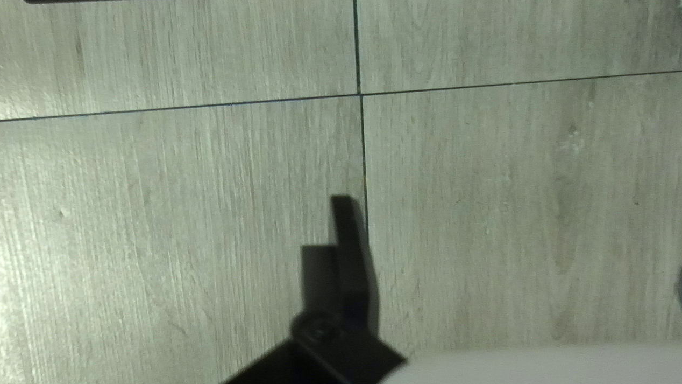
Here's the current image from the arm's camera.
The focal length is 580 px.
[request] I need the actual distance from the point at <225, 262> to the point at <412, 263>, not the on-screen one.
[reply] Roughly 13.3 cm.
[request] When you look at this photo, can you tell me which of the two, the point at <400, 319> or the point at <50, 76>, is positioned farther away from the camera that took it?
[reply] The point at <400, 319>.
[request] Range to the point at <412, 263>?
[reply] Roughly 42.0 cm.
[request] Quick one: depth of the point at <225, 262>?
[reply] Roughly 40.8 cm.
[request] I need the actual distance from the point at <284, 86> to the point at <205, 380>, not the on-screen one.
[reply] Roughly 22.4 cm.
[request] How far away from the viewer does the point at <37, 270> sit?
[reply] Roughly 39.7 cm.
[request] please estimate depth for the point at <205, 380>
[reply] Roughly 42.5 cm.
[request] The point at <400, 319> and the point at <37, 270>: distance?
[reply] Roughly 26.4 cm.
